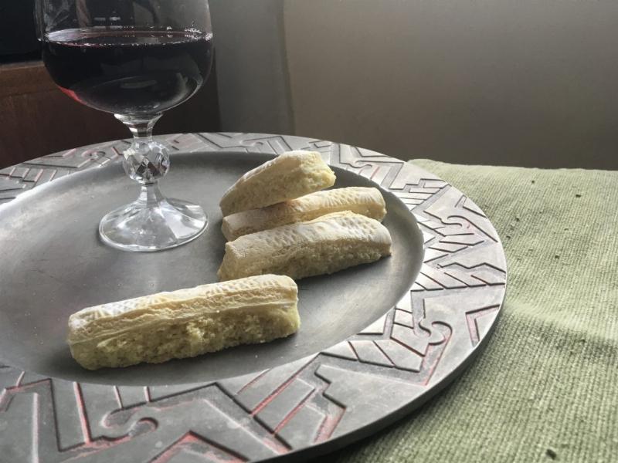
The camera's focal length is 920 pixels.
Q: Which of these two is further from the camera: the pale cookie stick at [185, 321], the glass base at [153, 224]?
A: The glass base.
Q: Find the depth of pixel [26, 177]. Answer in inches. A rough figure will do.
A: About 23 inches.
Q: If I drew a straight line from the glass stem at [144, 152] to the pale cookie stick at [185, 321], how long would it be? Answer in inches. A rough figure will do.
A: About 6 inches.
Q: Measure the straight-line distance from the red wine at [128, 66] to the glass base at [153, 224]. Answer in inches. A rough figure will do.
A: About 4 inches.
